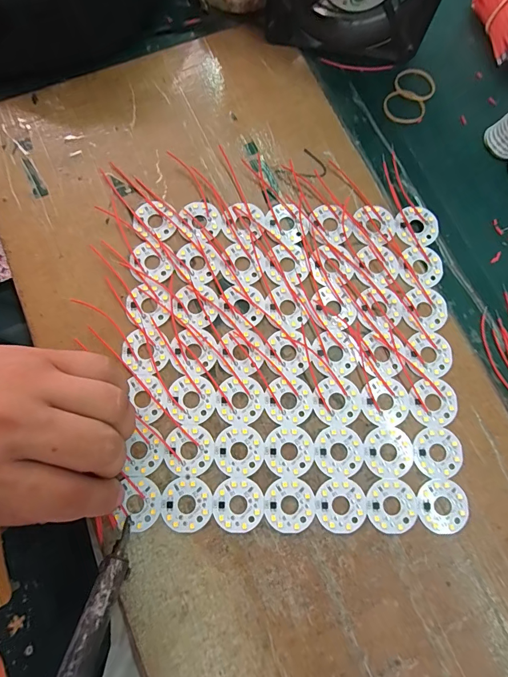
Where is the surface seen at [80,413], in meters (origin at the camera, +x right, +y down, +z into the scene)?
(-0.081, 0.035, 0.165)

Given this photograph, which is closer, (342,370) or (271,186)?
(342,370)

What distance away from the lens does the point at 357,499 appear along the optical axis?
212 mm

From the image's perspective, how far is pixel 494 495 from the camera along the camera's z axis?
21.5 centimetres

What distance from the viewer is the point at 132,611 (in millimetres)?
200

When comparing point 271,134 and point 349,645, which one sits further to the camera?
point 271,134

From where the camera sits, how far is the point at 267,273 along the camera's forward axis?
24.1 centimetres

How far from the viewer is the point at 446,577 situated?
0.675 ft

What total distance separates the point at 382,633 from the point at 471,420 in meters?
0.134

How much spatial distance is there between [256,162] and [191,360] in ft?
0.499

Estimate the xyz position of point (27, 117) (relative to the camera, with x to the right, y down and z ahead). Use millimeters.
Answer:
(-170, -165, 263)

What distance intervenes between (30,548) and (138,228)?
21.0cm

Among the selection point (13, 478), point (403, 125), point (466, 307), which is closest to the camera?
point (13, 478)

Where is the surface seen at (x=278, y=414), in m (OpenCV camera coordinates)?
(0.015, 0.048, 0.221)

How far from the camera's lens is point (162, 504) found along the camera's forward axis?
210 mm

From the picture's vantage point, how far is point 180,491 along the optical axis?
0.694 ft

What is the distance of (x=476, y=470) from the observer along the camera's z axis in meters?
0.218

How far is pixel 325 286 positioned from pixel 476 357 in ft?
0.362

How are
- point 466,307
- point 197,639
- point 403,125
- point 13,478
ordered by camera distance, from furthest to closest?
point 403,125 → point 466,307 → point 197,639 → point 13,478

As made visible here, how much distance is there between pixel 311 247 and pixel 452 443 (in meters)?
0.156

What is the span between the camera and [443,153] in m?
0.269

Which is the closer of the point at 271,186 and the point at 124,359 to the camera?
the point at 124,359

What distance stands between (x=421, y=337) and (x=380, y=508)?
11.1 cm
